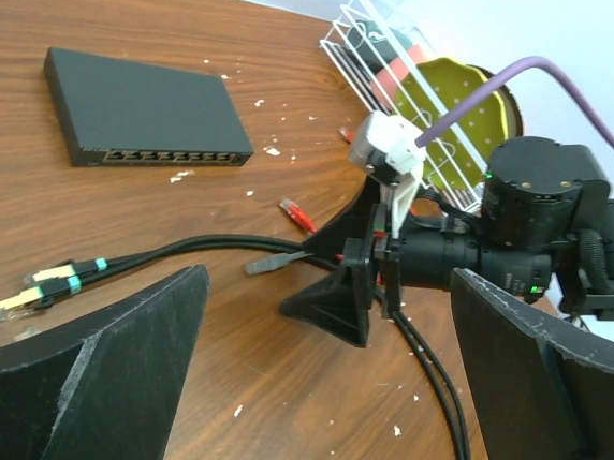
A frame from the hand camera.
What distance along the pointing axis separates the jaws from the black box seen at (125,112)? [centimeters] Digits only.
20.9

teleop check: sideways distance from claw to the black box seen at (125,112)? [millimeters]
178 left

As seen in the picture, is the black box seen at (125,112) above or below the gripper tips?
above

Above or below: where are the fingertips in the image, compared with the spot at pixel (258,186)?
below

